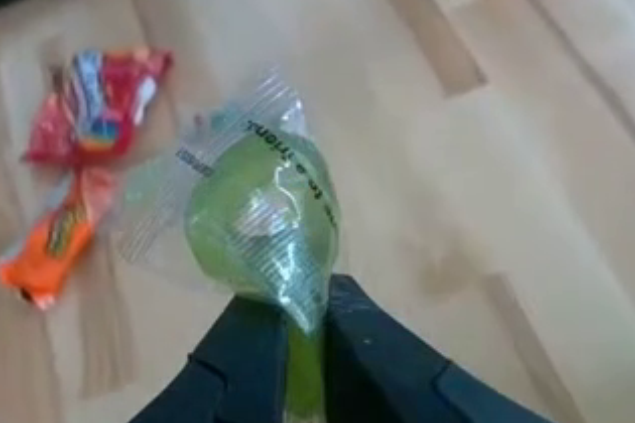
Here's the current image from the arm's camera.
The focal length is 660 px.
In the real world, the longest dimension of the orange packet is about 8 centimetres.
